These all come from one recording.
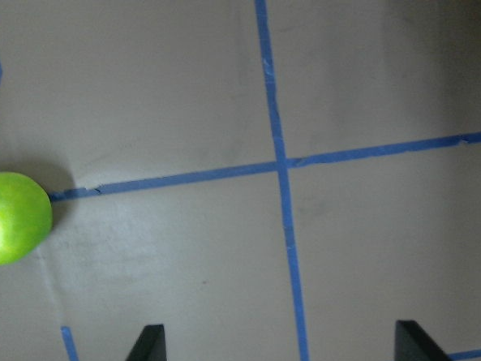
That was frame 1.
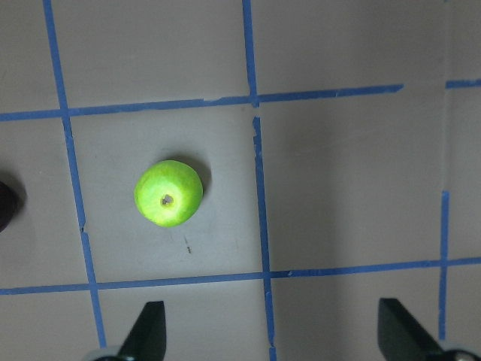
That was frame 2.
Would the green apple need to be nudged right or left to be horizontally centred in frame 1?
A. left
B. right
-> B
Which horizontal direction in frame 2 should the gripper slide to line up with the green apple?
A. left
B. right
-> A
